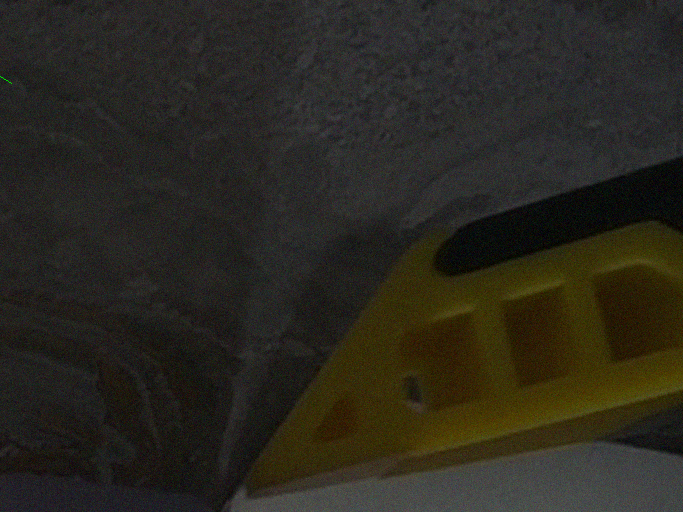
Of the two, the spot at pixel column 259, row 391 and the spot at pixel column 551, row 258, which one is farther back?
spot at pixel column 259, row 391
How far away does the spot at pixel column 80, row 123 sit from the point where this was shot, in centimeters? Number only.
19.9
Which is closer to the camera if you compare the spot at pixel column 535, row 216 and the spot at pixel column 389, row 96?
spot at pixel column 535, row 216
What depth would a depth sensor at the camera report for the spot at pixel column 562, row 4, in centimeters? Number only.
23.8
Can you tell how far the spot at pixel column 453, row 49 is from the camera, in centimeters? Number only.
22.8
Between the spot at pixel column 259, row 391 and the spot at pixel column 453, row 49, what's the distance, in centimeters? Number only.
8.3
